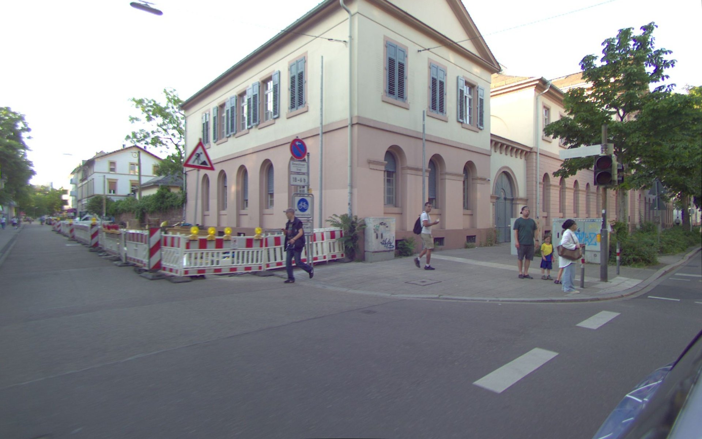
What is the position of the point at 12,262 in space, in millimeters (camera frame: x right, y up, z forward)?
(-11816, -1588, 12850)

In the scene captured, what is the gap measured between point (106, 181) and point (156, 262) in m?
62.3

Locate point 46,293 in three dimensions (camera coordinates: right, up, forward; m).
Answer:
(-6.07, -1.53, 7.35)

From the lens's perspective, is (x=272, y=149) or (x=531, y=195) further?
(x=531, y=195)

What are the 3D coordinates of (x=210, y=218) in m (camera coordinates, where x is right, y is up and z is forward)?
(-8.00, -0.18, 21.34)

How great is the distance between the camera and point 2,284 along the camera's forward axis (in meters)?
8.37

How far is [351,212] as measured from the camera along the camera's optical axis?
12.0 meters

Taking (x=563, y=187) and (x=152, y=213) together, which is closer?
(x=563, y=187)

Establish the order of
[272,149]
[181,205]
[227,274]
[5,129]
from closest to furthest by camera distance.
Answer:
[227,274] → [272,149] → [181,205] → [5,129]

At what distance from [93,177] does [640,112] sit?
69.5 m

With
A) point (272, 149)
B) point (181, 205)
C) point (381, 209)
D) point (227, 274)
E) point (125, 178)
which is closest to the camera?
point (227, 274)

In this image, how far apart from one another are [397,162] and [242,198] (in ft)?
29.3

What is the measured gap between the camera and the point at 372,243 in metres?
11.8

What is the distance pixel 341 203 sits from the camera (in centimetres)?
1252

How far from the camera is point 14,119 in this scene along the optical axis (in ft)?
158

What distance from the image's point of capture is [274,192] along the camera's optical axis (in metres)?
15.9

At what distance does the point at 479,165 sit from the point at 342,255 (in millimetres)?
9157

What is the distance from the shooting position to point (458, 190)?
52.6 ft

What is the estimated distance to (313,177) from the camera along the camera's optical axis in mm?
13772

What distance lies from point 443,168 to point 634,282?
26.3 ft

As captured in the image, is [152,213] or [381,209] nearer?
[381,209]

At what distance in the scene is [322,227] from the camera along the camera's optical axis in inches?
523

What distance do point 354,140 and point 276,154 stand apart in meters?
4.96
